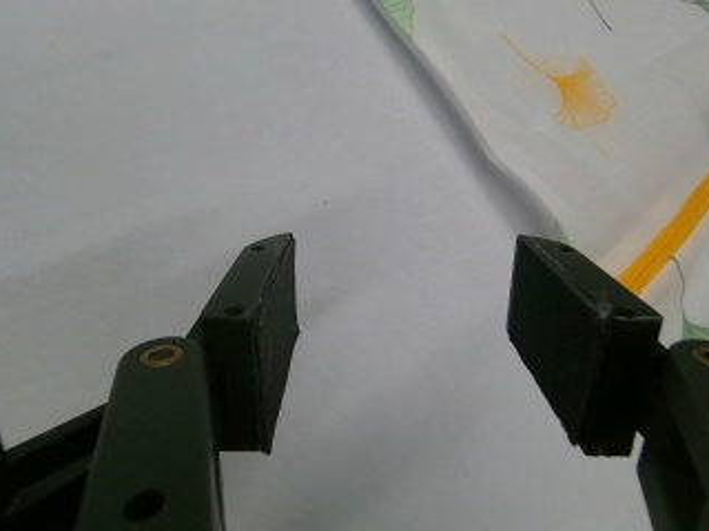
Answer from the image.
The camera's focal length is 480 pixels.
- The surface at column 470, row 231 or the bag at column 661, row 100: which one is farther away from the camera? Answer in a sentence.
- In terms of distance to the camera, between the surface at column 470, row 231 and the bag at column 661, row 100 the larger belongs to the bag at column 661, row 100.
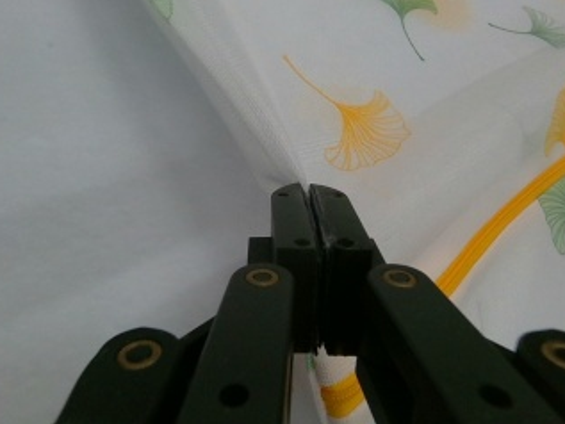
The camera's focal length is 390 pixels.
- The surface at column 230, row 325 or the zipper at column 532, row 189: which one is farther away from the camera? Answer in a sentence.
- In terms of distance to the camera, between the surface at column 230, row 325 and the zipper at column 532, row 189 the larger belongs to the zipper at column 532, row 189.
